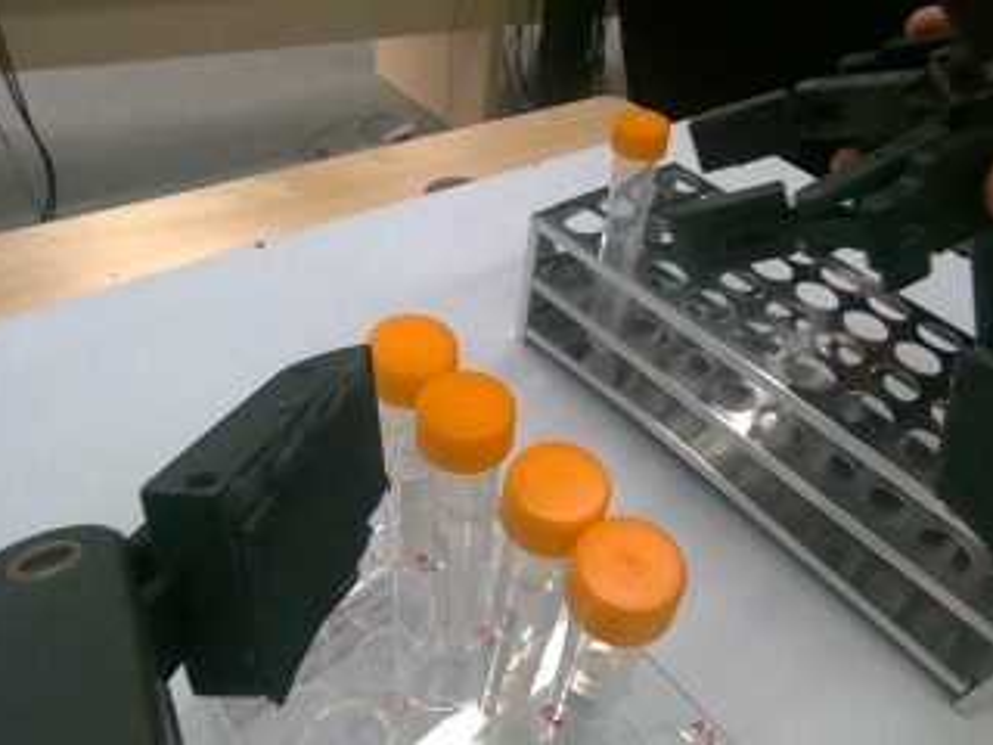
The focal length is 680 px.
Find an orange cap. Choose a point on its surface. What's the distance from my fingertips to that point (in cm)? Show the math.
Where the fingertips would meet: pixel (648, 384), depth ≈ 11.2 cm
Orange cap: pixel (628, 563), depth ≈ 11.9 cm
Ahead = object depth - fingertip depth = 11.9 - 11.2 = 0.7 cm
Right of the fingertips ≈ -0.3 cm
Down from the fingertips ≈ 3.2 cm
Straight-line distance = √(ahead² + right² + down²) = √(0.7² + (-0.3)² + 3.2²) = 3.3 cm
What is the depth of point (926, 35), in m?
0.241
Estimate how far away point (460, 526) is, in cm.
15.8
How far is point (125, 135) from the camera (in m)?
1.731
